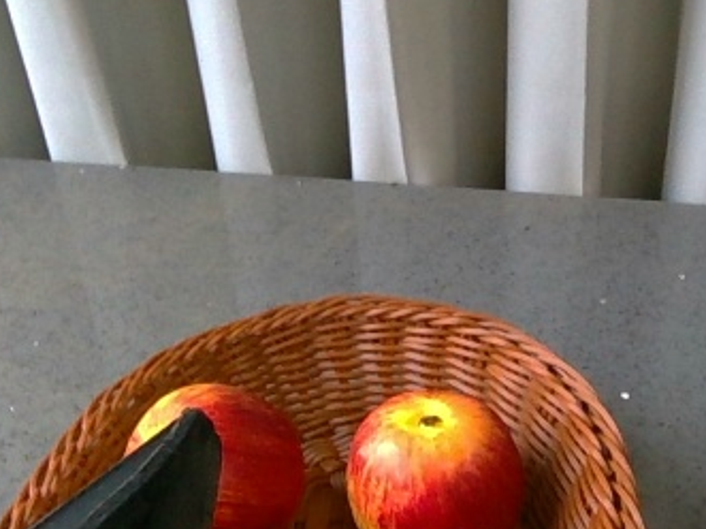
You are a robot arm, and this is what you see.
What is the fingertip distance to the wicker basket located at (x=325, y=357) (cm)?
33.9

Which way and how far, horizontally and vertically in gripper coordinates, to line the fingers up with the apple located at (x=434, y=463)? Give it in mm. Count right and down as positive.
(-26, 159)

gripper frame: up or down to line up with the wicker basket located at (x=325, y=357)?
down

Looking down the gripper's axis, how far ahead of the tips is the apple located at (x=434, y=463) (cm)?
16.5

